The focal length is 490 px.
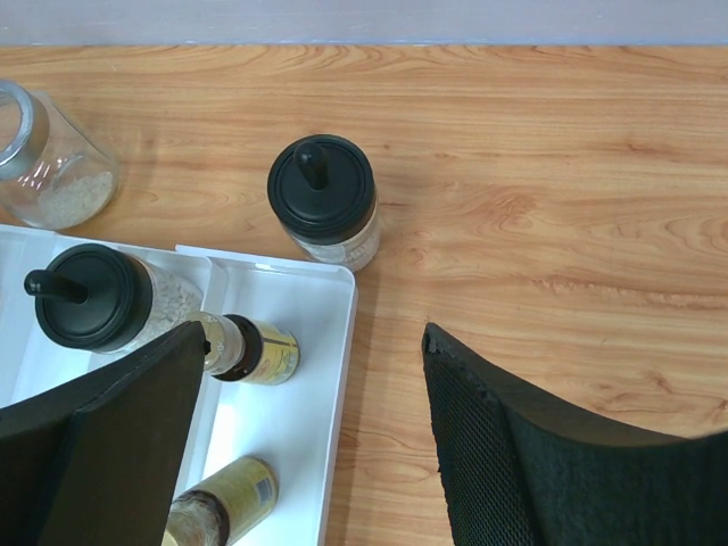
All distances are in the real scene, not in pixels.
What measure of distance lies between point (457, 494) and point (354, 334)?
0.869ft

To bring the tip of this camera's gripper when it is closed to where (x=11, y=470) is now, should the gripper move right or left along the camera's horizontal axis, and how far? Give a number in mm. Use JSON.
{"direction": "left", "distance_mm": 28}

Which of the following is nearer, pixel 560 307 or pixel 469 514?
pixel 469 514

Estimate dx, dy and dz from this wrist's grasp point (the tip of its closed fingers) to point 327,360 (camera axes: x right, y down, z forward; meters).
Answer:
(-0.011, 0.046, 0.215)

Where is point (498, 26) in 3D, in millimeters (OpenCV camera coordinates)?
(106, -196, 394)

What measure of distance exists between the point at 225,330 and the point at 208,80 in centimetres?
29.1

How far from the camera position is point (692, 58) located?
1.306 feet

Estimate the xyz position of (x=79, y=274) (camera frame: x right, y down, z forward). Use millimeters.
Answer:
(-163, 1, 268)

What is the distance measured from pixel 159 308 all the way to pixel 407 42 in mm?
298

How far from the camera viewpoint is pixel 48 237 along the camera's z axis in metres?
0.363

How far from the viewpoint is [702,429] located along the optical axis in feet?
1.118

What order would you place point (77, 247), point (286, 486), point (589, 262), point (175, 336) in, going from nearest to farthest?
point (175, 336), point (77, 247), point (286, 486), point (589, 262)

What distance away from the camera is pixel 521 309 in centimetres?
36.5

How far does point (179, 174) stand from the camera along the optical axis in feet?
1.329

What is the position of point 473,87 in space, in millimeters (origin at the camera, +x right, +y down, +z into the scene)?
(89, -152, 405)

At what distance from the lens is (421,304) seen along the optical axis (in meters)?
0.370

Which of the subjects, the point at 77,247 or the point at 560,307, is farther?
the point at 560,307

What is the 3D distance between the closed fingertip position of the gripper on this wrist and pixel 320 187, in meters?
0.140

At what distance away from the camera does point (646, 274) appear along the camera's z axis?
1.198 ft

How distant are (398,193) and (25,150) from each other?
0.265m

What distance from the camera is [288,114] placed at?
0.411m

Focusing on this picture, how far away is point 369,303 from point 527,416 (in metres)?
0.295

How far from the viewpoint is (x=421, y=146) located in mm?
397

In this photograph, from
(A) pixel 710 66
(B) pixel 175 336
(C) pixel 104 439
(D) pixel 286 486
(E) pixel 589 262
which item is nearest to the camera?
(C) pixel 104 439

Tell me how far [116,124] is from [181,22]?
0.106 m

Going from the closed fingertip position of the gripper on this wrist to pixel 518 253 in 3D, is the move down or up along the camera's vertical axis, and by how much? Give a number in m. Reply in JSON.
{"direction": "up", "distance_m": 0.033}

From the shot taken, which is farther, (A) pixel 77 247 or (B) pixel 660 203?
(B) pixel 660 203
